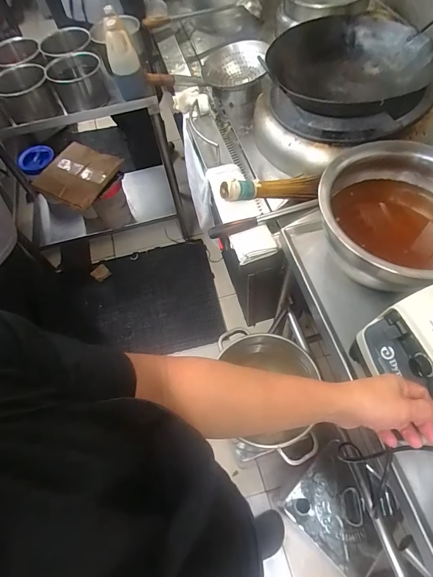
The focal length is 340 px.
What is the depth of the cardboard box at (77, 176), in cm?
146.7
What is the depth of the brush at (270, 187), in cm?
89.8
